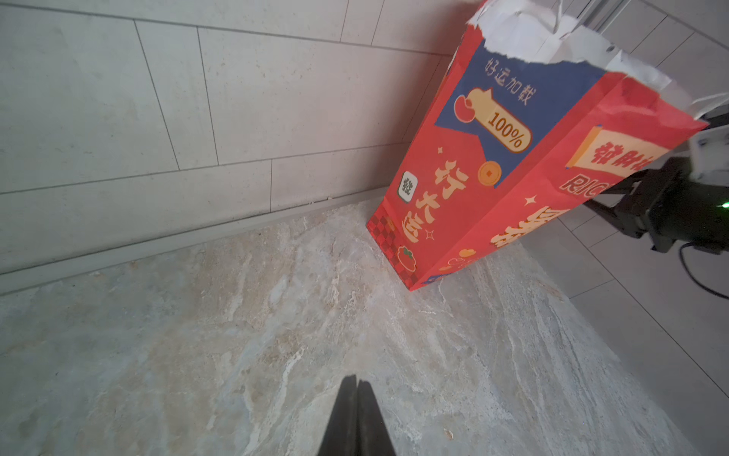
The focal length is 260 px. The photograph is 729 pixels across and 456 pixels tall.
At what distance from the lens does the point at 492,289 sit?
404 millimetres

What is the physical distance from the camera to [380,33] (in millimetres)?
267

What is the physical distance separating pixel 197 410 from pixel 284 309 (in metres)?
0.113

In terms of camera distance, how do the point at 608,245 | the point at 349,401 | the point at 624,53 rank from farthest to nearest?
the point at 608,245 > the point at 624,53 > the point at 349,401

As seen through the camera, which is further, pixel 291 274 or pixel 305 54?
pixel 291 274

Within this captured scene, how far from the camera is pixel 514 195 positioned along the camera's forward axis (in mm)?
221

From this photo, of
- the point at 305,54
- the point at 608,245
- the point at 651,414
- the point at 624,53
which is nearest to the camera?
the point at 624,53

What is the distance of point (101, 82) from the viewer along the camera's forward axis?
0.190 meters

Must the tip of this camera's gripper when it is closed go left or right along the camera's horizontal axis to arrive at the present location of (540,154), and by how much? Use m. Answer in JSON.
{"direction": "right", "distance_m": 0.143}

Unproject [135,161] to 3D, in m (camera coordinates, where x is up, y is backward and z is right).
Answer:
(0.073, -0.243, -0.208)

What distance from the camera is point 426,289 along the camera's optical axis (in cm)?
36.7

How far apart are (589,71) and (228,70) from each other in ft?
0.885

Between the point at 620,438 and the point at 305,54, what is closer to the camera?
the point at 305,54

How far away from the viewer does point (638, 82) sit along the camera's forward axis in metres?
0.147

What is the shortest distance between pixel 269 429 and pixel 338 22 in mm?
358

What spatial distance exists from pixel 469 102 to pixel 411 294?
0.226 metres

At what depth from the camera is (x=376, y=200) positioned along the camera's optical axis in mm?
434

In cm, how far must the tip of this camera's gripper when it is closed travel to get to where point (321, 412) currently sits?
19.1

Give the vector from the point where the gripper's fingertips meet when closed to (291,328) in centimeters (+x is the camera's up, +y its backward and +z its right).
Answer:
(-3.9, -19.0, -6.7)

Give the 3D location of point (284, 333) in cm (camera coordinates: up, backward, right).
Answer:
(-9.4, -28.0, -7.5)

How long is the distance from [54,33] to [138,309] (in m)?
0.208

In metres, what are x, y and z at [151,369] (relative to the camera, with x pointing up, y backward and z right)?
(-0.107, -0.230, -0.182)

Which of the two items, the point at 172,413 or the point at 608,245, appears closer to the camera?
the point at 172,413

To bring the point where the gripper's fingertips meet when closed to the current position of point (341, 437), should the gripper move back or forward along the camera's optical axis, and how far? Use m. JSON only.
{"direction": "back", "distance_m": 0.031}

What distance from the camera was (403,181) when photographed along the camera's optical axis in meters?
0.319

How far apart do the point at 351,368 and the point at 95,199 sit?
0.305m

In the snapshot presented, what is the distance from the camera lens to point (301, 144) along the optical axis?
328mm
